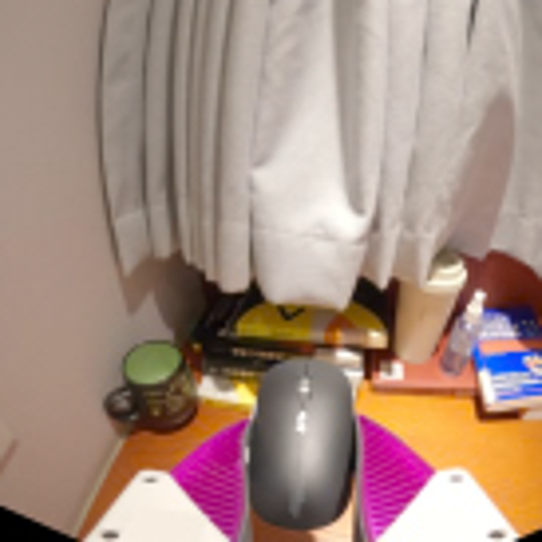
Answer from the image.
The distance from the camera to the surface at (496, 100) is 10.3 in.
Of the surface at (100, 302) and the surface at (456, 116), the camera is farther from the surface at (100, 302).
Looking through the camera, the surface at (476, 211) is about 15.1 in away.
